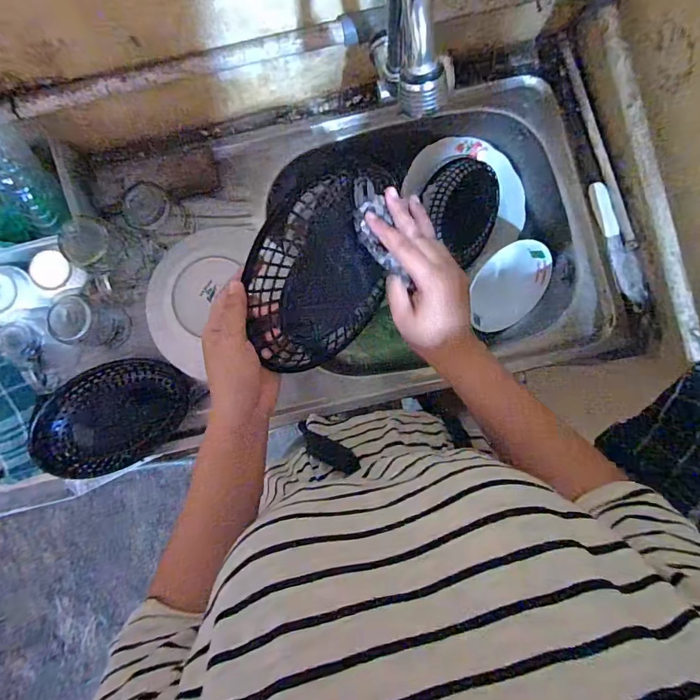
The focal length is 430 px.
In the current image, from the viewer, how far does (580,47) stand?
59.0 cm

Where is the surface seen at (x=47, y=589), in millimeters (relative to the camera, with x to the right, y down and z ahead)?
(-903, 715, 1285)

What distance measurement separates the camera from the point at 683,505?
18.45 inches

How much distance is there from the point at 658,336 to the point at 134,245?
72.4cm

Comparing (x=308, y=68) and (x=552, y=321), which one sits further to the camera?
(x=552, y=321)

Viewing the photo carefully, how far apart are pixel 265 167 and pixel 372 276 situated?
0.351m

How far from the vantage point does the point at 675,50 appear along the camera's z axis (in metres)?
0.468

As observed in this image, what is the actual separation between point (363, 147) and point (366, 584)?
0.592 m

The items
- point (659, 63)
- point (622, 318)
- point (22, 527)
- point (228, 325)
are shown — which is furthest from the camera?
point (22, 527)

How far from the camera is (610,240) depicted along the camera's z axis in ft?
1.971

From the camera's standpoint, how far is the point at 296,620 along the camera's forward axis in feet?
0.770

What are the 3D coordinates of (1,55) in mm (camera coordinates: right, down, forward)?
(-368, -311, 454)

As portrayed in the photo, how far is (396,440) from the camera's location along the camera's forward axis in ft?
1.497

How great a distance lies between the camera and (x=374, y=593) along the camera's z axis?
0.243 m

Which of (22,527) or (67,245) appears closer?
(67,245)

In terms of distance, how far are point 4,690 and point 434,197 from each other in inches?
69.92

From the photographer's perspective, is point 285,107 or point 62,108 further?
point 285,107

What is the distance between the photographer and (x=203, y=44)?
1.610 ft

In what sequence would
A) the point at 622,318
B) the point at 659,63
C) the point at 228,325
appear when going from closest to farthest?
the point at 228,325, the point at 659,63, the point at 622,318

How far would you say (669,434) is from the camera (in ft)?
1.571

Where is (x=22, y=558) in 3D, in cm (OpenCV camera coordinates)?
(-96.7, 61.6, 127.2)

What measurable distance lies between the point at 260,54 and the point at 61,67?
22.1cm
